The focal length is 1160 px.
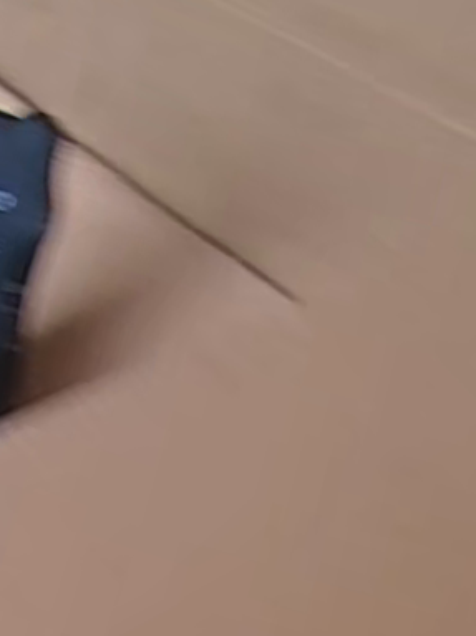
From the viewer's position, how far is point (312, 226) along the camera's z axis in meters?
0.753

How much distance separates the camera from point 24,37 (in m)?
0.950

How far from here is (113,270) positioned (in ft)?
2.405

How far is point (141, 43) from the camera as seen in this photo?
38.26 inches

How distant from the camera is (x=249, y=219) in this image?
0.769m

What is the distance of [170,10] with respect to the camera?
989 mm

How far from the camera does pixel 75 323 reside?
2.268 ft

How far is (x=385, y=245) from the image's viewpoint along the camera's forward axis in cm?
72.3

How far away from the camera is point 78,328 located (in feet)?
2.272
